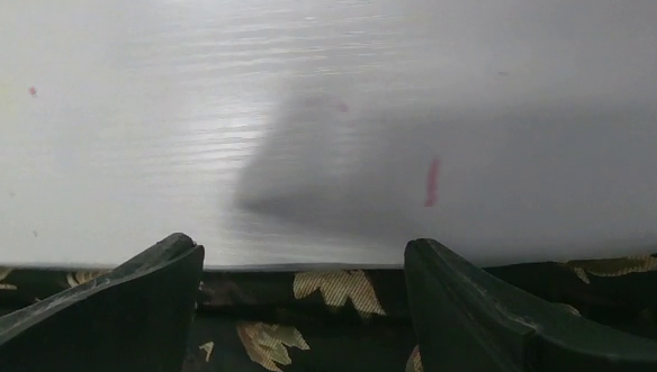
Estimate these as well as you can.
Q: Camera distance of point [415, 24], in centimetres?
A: 13.1 centimetres
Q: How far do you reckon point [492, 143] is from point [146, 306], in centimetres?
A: 10.0 centimetres
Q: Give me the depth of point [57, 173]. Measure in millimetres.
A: 179 millimetres
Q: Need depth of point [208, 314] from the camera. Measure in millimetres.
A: 184 millimetres
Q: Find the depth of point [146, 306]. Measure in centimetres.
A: 10.0 centimetres
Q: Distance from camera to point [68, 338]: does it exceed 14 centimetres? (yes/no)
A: no
